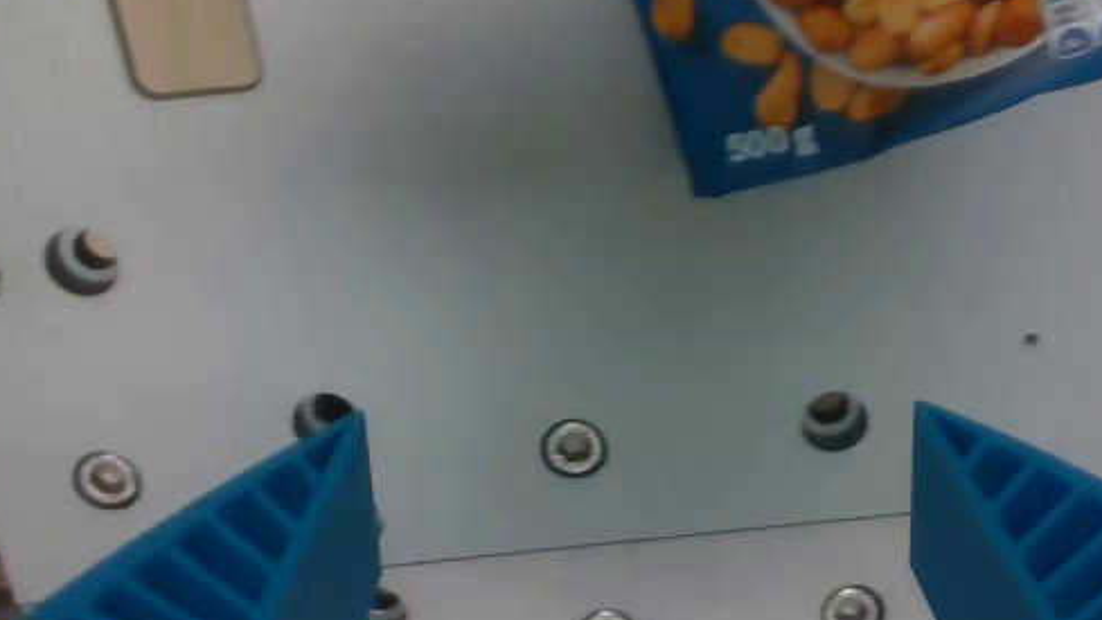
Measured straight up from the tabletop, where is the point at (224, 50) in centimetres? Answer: 0.0
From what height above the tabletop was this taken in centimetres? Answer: 32.6
